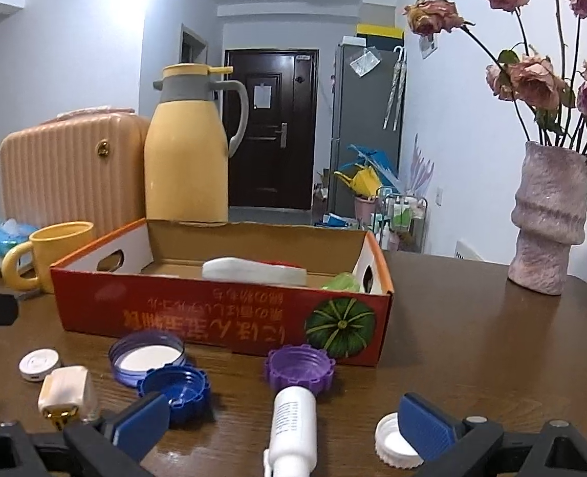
Could you tell me how far apart the plug near <65, 387> and the white bottle near <294, 431> really are (millimetres)?
Answer:
151
Camera-to-spot at <475, 88> range (millimetres)?
Answer:
1392
How far is the box near <232, 316> located from the spot at <160, 163> (millimetres)?
Answer:
346
Taking the plug near <65, 387> as the reference, how far behind it is the box near <232, 316> in depth (millimetres)?
Answer:
113
Next, the distance between the tabletop near <515, 372> and the spot at <131, 122>. In millimetres, please.
Answer:
629
Along the viewing direction, how far away is the white bottle near <294, 431> (millimetres)?
Answer:
199
Between the spot at <475, 88> and the spot at <517, 92>, what's the distance (millimetres)?
Answer:
1186
